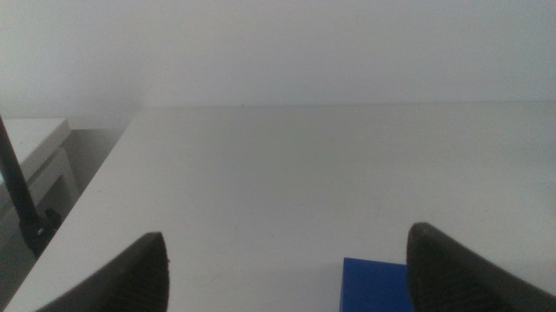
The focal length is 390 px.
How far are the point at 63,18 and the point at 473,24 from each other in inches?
23.76

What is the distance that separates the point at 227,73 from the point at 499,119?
0.416 metres

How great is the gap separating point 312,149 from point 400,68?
22.0cm

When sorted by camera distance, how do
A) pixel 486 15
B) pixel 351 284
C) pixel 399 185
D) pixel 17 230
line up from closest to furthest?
1. pixel 351 284
2. pixel 399 185
3. pixel 17 230
4. pixel 486 15

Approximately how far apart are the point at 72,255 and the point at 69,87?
37.9 centimetres

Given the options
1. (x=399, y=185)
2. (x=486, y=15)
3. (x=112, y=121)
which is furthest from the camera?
(x=112, y=121)

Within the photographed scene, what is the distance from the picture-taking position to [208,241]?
36.0 centimetres

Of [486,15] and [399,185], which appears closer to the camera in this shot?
[399,185]

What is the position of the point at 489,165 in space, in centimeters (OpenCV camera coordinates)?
(24.6, 0.9, 47.0)

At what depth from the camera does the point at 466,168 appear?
46.5cm

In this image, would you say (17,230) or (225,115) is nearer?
(17,230)

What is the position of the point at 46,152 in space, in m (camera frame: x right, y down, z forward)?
(-0.330, -0.008, 0.553)

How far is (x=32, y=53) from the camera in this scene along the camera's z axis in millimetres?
601

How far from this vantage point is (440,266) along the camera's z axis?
0.314 feet

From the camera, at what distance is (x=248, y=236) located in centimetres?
36.5

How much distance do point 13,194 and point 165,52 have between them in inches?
11.34

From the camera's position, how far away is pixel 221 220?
387 mm

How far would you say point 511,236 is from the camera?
1.177ft

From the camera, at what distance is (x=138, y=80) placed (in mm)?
623

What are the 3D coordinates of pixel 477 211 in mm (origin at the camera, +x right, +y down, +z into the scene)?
(194, 53, 393)

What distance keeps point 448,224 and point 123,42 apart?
512 mm

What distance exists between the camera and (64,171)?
60.4cm

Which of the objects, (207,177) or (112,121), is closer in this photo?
(207,177)
